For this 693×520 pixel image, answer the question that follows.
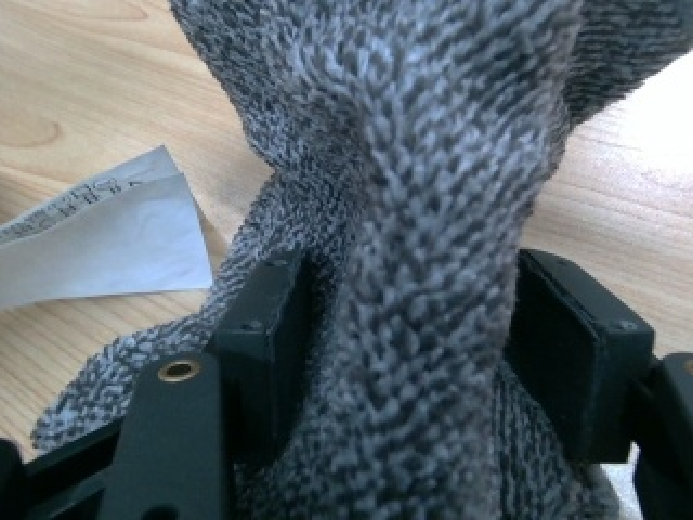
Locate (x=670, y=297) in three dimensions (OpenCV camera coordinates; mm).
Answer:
(76, 9, 106)

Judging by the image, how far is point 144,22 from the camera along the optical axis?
0.193m

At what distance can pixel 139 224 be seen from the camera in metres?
0.133

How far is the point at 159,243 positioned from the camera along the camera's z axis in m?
0.133

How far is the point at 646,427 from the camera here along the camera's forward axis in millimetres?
61

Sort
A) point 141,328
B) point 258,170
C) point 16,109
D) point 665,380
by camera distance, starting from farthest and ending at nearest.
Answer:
point 16,109, point 258,170, point 141,328, point 665,380

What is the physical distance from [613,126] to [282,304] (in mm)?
116

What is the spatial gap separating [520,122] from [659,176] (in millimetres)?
95

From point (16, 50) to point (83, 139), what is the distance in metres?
0.070

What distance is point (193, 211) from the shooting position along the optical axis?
0.137 meters

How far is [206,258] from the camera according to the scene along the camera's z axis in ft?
0.429

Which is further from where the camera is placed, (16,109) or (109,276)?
(16,109)

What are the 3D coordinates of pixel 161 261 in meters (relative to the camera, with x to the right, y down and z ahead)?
(-0.051, 0.000, 0.132)

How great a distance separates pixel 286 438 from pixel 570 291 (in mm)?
49

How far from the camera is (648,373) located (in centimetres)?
6.4

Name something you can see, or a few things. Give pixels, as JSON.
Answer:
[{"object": "white fabric tag", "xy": [79, 232]}]

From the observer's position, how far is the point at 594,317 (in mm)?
66

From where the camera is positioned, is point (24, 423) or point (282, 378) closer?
point (282, 378)
